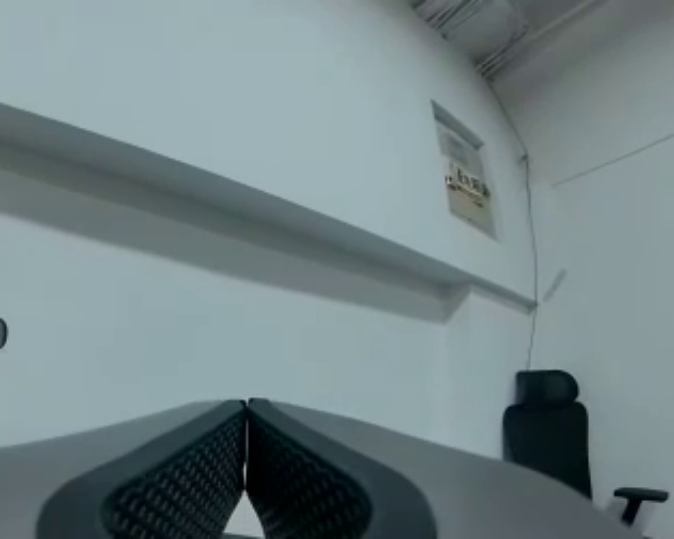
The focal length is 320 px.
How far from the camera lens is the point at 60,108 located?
0.402 m

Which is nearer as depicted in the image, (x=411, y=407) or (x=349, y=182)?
(x=349, y=182)

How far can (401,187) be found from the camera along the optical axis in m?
0.985

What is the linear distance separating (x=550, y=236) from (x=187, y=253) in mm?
1765

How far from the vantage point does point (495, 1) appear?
147.7 centimetres

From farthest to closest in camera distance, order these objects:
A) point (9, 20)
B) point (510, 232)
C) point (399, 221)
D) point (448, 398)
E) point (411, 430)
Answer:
point (510, 232) → point (448, 398) → point (411, 430) → point (399, 221) → point (9, 20)

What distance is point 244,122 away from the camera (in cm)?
66.2

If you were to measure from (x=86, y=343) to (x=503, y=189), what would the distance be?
1.778 meters

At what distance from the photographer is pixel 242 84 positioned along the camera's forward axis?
0.681 meters

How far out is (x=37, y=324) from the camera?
45.0cm

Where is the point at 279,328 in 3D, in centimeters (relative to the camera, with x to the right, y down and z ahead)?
(-14.3, 15.1, 81.1)

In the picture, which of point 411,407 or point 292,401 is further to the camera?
point 411,407

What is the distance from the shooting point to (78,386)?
1.587 ft

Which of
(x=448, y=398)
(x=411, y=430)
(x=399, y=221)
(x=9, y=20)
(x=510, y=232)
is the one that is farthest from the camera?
(x=510, y=232)

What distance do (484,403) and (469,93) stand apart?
1517mm

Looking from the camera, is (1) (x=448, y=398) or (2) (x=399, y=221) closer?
(2) (x=399, y=221)

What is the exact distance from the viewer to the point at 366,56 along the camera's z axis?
106.8 cm

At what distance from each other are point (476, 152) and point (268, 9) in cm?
116.0

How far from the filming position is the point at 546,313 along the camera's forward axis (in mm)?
1557

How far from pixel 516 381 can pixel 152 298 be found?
1.476 m

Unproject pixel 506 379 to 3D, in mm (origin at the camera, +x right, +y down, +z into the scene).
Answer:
(715, 453, 1319)

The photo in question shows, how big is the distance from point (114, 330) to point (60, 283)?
150 millimetres

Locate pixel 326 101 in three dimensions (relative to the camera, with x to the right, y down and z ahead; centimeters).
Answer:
(-1.4, -47.4, 85.8)
